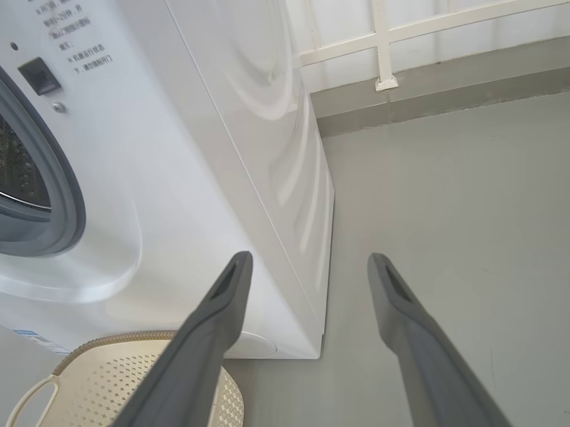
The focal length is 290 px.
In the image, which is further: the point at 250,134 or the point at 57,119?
the point at 250,134

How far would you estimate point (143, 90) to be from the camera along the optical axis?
0.579 feet

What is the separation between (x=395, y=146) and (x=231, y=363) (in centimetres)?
65.7

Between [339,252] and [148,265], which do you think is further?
[339,252]

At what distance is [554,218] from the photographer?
0.459m

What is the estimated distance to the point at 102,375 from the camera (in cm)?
46.1

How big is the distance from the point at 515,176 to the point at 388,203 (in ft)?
0.852

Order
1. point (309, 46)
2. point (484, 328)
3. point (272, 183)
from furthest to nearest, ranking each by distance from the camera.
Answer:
point (309, 46) > point (484, 328) > point (272, 183)

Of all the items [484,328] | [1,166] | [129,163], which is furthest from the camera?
[1,166]

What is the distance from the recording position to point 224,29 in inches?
10.04

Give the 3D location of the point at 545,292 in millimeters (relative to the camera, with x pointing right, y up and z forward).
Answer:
(368, -112, 379)

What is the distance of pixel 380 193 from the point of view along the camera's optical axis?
2.156 feet

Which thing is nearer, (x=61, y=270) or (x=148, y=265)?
(x=148, y=265)

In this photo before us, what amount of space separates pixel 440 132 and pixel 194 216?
2.473 ft

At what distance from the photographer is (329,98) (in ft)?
3.065

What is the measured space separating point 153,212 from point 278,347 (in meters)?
0.256

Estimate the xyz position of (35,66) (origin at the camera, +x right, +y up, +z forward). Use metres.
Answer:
(-0.167, 0.099, 0.195)

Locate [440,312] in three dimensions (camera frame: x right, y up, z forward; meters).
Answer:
(0.232, -0.148, 0.414)

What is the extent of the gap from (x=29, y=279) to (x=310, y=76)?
86.8 cm

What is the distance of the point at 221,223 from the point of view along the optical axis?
24.1cm

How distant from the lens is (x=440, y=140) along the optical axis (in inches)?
28.93

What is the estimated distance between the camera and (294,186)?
1.306 ft

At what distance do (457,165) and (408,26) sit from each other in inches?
16.86
